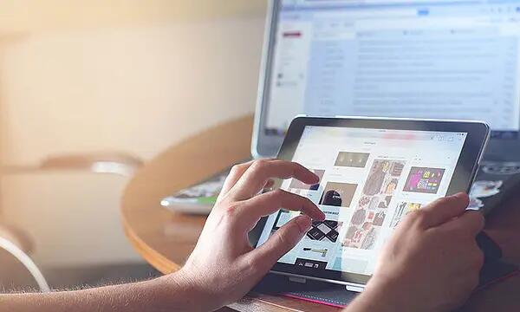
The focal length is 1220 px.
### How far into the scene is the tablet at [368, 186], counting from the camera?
It's roughly 102.3 cm from the lens.

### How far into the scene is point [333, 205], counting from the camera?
It's roughly 103.0 cm from the lens.

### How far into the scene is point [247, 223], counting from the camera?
It's roughly 100.3 cm from the lens.

